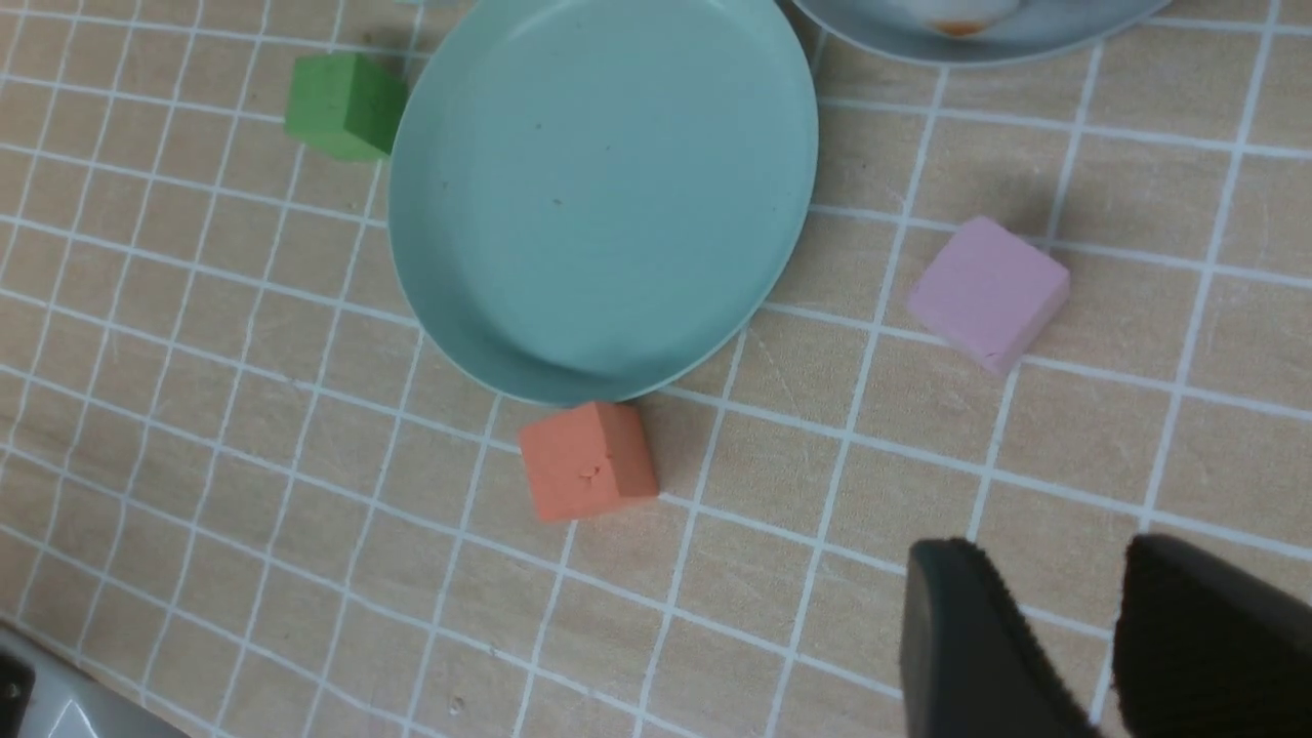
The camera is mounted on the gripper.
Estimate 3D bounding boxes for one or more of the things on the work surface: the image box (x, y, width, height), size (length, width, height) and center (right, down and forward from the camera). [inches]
orange cube: [519, 402, 140, 120], [1.5, 1.5, 1.4], [-0.9, 1.4, 13.7] in
green cube: [284, 52, 124, 109], [1.5, 1.5, 1.4], [-5.3, -4.4, 16.6] in

